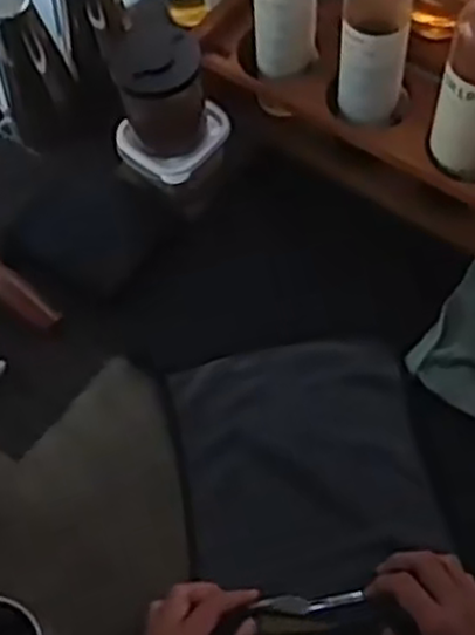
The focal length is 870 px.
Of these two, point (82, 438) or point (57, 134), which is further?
point (57, 134)

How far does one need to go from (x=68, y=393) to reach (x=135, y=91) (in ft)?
1.008

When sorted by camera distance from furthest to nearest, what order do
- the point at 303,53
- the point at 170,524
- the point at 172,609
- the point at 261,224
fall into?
the point at 261,224, the point at 303,53, the point at 170,524, the point at 172,609

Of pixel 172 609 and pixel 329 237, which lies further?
pixel 329 237

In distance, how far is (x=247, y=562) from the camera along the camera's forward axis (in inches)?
31.36

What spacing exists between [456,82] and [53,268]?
45.6cm

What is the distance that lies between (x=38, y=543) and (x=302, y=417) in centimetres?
27.1

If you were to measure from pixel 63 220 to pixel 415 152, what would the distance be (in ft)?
1.292

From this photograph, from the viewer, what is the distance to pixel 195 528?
0.815 metres

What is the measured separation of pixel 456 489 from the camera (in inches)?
31.57

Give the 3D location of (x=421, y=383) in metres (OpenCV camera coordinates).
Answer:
(0.179, 0.064, 0.837)

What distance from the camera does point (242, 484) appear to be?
82.7 centimetres

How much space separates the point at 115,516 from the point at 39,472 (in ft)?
0.297

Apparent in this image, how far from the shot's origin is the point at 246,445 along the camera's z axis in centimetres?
84.0

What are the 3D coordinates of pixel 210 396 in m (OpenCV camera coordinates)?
(-0.027, 0.077, 0.853)

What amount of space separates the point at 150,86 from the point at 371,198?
28.7cm

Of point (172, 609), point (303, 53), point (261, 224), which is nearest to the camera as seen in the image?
point (172, 609)

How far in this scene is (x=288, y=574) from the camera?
0.791m

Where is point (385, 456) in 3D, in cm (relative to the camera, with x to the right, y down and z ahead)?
(14.0, 13.1, 82.1)

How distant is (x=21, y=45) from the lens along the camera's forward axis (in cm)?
92.2

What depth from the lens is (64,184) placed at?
3.269 feet

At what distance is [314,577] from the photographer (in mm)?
788
